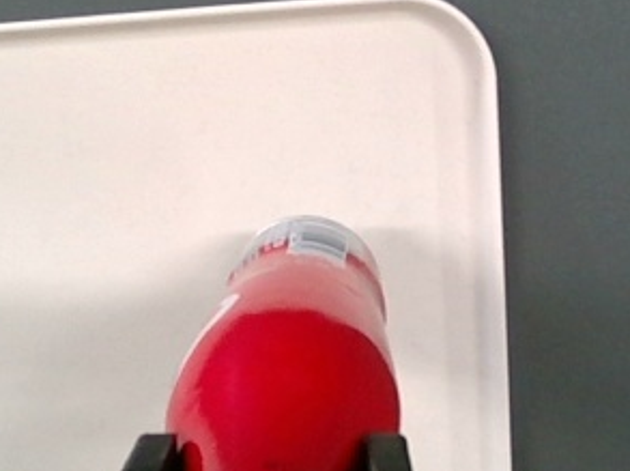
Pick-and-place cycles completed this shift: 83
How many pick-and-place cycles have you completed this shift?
I have completed 83 pick-and-place cycles this shift.
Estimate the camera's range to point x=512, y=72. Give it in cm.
31.8 centimeters
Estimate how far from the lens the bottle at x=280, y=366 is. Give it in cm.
16.5 centimeters
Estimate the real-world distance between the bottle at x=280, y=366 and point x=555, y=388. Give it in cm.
20.5 centimeters
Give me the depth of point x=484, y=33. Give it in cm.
31.6 centimeters
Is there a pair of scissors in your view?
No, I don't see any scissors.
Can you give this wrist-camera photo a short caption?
Red object above a pale tray
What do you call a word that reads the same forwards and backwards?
A palindrome
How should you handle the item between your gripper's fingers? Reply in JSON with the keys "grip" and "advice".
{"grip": "gentle but firm", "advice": "Keep it steady and avoid squeezing hard enough to dent it."}
